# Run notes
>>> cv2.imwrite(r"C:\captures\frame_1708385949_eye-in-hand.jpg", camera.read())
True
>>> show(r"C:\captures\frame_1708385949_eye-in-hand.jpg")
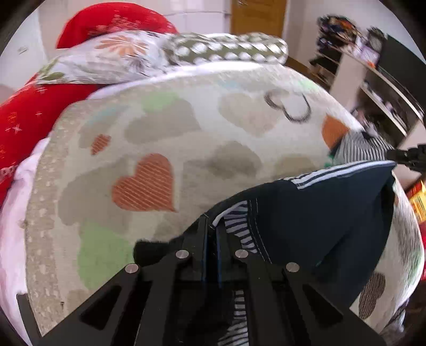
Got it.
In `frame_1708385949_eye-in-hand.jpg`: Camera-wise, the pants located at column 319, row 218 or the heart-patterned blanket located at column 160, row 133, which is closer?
pants
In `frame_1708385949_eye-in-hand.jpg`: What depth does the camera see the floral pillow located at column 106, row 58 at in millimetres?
284
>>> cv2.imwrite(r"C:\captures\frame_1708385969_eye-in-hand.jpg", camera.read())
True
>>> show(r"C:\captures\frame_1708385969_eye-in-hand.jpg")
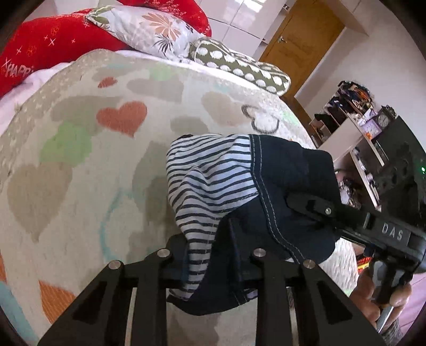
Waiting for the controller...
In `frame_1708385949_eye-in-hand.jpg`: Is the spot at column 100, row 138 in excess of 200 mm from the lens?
yes
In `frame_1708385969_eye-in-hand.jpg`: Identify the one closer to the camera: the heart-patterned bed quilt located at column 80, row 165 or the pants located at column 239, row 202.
pants
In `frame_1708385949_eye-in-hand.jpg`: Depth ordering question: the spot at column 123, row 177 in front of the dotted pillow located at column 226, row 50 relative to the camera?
yes
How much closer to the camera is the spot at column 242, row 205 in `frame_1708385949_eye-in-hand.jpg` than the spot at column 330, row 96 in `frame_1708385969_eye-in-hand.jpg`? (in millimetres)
1686
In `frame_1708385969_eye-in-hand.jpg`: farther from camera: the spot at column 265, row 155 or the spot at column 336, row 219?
spot at column 265, row 155
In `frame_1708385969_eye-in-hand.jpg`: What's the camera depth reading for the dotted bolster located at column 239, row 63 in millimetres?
487
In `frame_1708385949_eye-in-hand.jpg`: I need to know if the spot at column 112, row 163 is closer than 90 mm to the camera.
no
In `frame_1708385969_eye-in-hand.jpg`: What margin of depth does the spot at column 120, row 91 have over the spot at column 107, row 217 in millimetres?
110
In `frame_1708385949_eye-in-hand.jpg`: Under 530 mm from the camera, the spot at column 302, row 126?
yes
